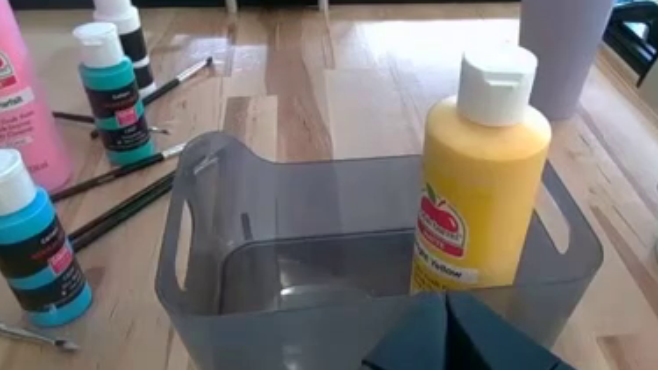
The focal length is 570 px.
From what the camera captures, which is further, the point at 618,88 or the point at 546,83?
the point at 618,88

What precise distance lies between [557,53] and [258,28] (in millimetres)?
335

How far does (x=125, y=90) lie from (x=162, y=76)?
0.152 metres

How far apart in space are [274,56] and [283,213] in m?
0.273

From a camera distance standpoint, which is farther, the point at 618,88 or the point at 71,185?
the point at 618,88

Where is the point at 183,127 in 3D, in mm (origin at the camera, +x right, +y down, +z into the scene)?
(-119, -47, 493)

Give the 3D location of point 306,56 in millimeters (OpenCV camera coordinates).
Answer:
(-21, -130, 594)

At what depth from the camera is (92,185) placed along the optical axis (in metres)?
0.428

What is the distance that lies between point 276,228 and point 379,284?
77 mm

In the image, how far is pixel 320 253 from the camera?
36.5 centimetres

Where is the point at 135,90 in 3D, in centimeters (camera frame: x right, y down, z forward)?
(-13.5, -6.7, 42.8)

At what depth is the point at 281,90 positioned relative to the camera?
0.540 metres

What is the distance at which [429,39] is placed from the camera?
2.058ft

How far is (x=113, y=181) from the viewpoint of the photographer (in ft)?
1.429

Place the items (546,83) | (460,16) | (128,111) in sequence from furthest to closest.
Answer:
(460,16)
(546,83)
(128,111)

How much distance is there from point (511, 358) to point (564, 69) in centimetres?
44.0

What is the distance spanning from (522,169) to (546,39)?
0.935 ft

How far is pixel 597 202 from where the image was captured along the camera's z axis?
397mm

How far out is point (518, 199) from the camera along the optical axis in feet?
0.711

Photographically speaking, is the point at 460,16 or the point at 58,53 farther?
the point at 460,16

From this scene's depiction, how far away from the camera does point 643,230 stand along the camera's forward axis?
1.216ft

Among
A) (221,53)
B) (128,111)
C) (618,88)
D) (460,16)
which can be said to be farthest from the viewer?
(460,16)

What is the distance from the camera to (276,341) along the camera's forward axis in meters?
0.235
